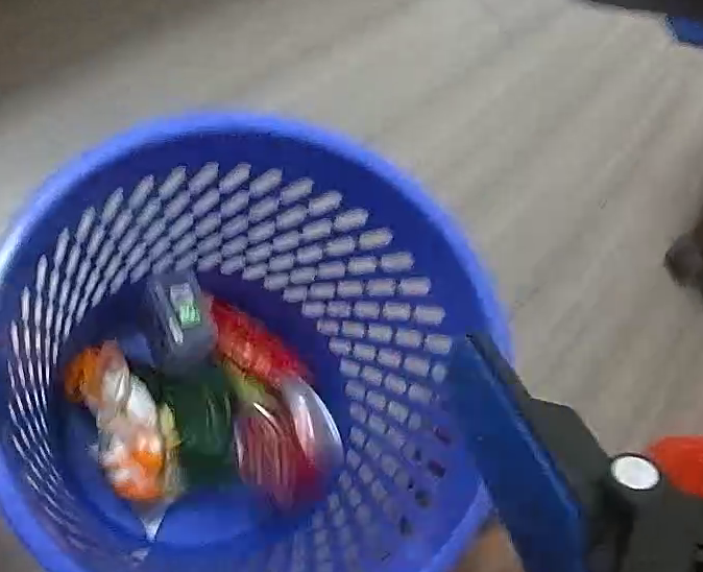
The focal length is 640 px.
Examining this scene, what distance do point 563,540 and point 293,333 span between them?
411 millimetres

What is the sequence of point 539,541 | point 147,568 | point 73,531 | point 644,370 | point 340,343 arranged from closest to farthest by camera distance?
point 539,541 < point 73,531 < point 147,568 < point 340,343 < point 644,370

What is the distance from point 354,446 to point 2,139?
39.9cm

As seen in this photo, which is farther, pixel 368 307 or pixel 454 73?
pixel 454 73

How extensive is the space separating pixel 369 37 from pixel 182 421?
1.585 feet

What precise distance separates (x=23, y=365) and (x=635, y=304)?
0.667 m

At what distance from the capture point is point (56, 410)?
39.8cm

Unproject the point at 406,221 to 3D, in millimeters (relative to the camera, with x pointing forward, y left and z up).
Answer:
(336, -29, 33)

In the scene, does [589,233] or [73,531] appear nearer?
[73,531]

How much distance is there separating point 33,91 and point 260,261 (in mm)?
299

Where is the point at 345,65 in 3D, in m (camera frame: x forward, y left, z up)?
(0.667, 0.002, 0.238)

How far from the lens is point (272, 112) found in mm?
614

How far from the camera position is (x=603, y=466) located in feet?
0.275

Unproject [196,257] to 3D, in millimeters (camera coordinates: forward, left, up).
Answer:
(429, 106, 19)

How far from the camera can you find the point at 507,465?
3.73 inches

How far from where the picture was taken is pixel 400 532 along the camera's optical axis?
0.328 meters

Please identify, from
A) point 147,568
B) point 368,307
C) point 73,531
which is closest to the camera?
point 73,531

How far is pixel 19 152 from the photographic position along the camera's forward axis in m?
0.501

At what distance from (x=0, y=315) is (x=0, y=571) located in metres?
0.303

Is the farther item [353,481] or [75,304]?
[353,481]

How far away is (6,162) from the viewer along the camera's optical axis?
49.5 cm

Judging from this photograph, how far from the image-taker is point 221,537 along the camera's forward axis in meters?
0.450

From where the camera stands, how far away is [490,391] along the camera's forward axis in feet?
0.335
